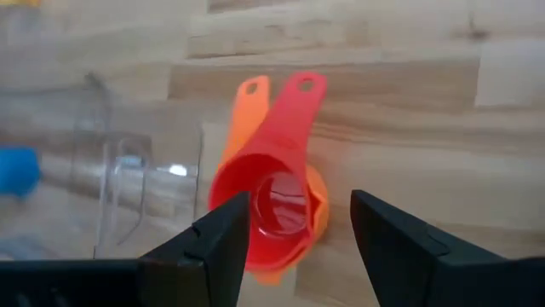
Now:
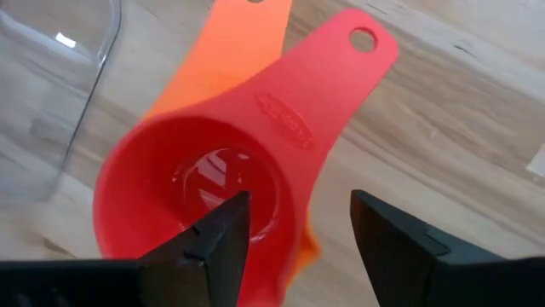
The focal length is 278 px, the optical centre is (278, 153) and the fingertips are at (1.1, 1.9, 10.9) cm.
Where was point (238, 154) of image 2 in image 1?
[279, 174]
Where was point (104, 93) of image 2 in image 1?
[203, 178]
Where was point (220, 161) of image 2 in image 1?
[275, 185]
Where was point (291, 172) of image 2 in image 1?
[293, 164]
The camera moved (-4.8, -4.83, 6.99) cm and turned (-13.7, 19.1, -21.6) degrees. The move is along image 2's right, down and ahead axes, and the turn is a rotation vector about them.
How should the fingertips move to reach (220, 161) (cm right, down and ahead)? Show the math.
Same point in image 1: (275, 185)
Lens distortion: small
Corrected for the turn = (275, 185) rotated by (13.7, -19.1, 21.6) degrees = (180, 97)
Shift in y = 97 - 161 = -64 px
Pixels from centre = 97 - 153 = -56 px
Depth = (focal length · move down - pixels from centre · move ahead) / shift = (278 · (-4.83) - (-56) · 6.99) / (-64) = (-1342.74 - (-391.44)) / (-64) = -951.3 / (-64) = 14.9 cm
Right of the camera = (x - centre x) · depth / focal length = (220 - 278) · 14.9 / 278 = -3.1 cm
Down from the camera = (y - centre y) · depth / focal length = (161 - 153) · 14.9 / 278 = 0.4 cm
From the fingertips = (right, down, depth) - fingertips = (-3.1, 0.4, 14.9) - (1.1, 1.9, 10.9) = (-4.2, -1.5, 4.0) cm
If I closed now, would that point be between the fingertips? no
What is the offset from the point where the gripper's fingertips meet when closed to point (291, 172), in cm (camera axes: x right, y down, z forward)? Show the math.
Same point in image 1: (293, 164)
Lens distortion: small
Corrected for the turn = (293, 164) rotated by (13.7, -19.1, 21.6) degrees = (207, 84)
Shift in y = 84 - 172 = -88 px
Pixels from centre = 84 - 153 = -69 px
Depth = (focal length · move down - pixels from centre · move ahead) / shift = (278 · (-4.83) - (-69) · 6.99) / (-88) = (-1342.74 - (-482.31)) / (-88) = -860.43 / (-88) = 9.8 cm
Right of the camera = (x - centre x) · depth / focal length = (291 - 278) · 9.8 / 278 = 0.5 cm
Down from the camera = (y - centre y) · depth / focal length = (172 - 153) · 9.8 / 278 = 0.7 cm
From the fingertips = (right, down, depth) - fingertips = (0.5, 0.7, 9.8) - (1.1, 1.9, 10.9) = (-0.6, -1.2, -1.1) cm
If I closed now, would that point be between the fingertips? maybe
